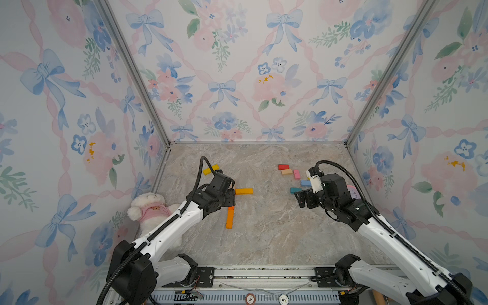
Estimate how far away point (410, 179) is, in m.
0.791
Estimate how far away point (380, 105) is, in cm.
98.3
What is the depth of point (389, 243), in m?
0.461
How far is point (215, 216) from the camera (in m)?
0.915
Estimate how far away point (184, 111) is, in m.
1.086
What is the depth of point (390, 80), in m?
0.903
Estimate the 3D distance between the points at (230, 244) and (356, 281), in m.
0.481
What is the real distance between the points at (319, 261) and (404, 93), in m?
0.815
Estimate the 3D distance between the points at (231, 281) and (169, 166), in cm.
69.6
